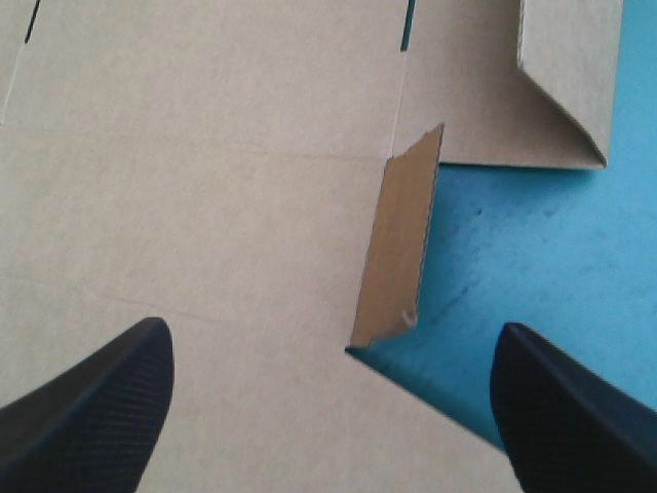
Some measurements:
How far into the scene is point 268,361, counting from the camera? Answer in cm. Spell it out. twenty-seven centimetres
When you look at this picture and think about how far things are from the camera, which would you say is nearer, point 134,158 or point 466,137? point 466,137
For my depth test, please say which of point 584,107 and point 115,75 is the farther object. point 115,75
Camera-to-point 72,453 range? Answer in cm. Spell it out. eight centimetres
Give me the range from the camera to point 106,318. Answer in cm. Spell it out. thirty centimetres
